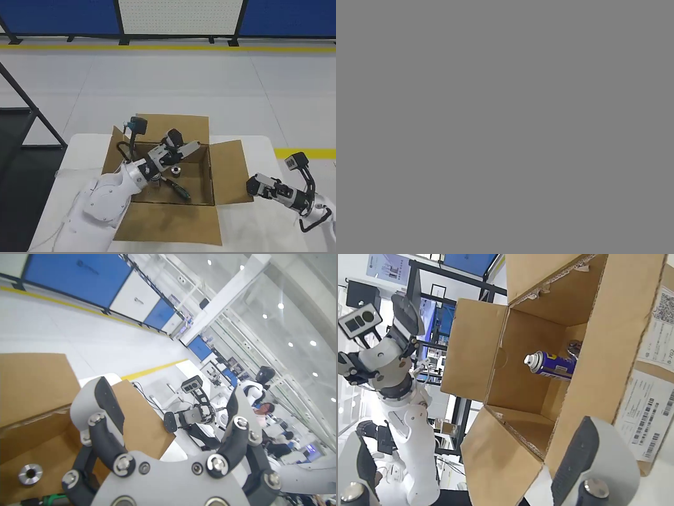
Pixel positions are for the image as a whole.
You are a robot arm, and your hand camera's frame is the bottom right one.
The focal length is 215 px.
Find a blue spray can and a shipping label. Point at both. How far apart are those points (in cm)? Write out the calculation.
Blue spray can: at (551, 365), depth: about 38.5 cm
Shipping label: at (660, 384), depth: about 24.2 cm
Gap across the image: about 9.8 cm
Depth gap = 38.5 - 24.2 = 14.3 cm
Straight-line distance = sqrt(gap across the image^2 + depth gap^2) = sqrt(9.8^2 + 14.3^2) = 17.3 cm
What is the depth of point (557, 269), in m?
0.281
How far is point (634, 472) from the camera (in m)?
0.076
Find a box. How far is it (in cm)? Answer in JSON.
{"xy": [538, 273], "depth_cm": 32.5}
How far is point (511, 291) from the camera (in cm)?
43.3
